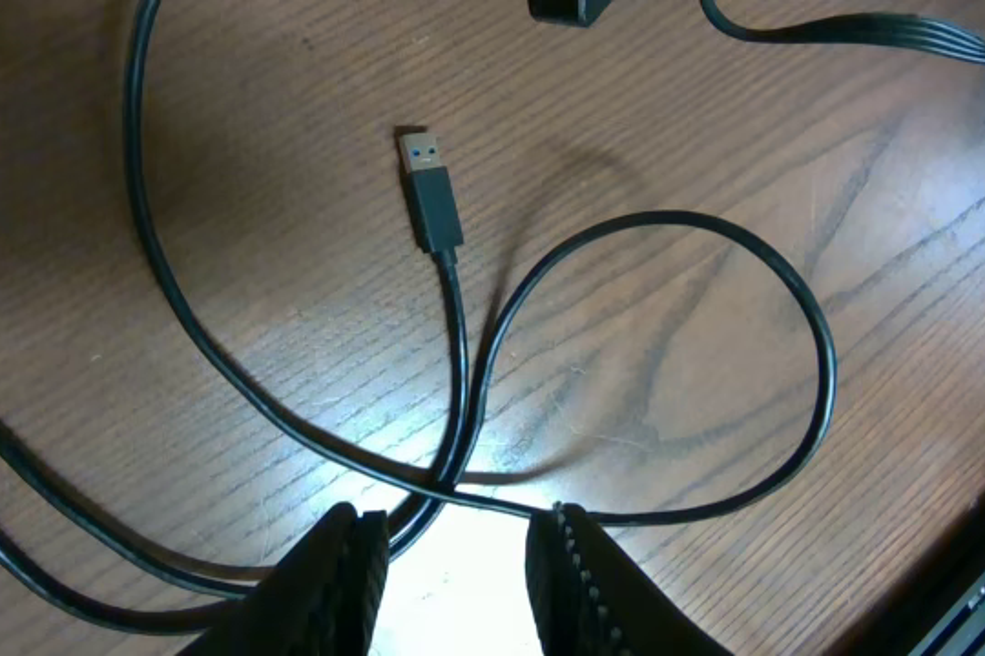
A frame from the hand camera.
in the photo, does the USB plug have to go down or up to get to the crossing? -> Down.
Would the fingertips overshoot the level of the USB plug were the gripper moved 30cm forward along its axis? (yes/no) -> Yes.
